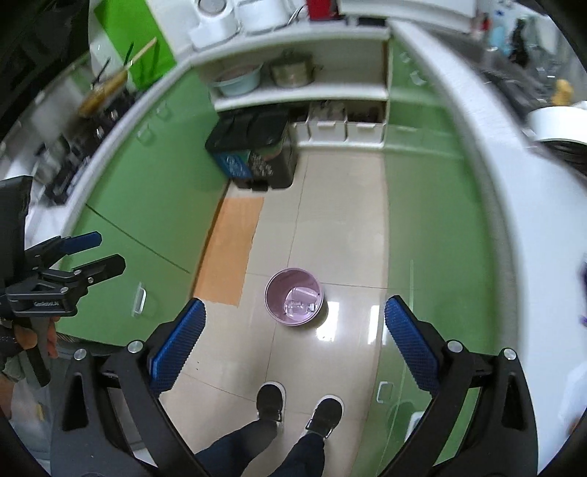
Q: Estimate depth: point (x=352, y=353).
1: 47.7 centimetres 2: 81.9 centimetres
A: 2
Q: Is it point (x=441, y=84) or point (x=360, y=258) that's closer to the camera?
1: point (x=441, y=84) 2: point (x=360, y=258)
A: 1
Q: From where the camera is, is point (x=206, y=274) the more distant one compared to point (x=232, y=341)?
1: Yes 2: No
A: 1
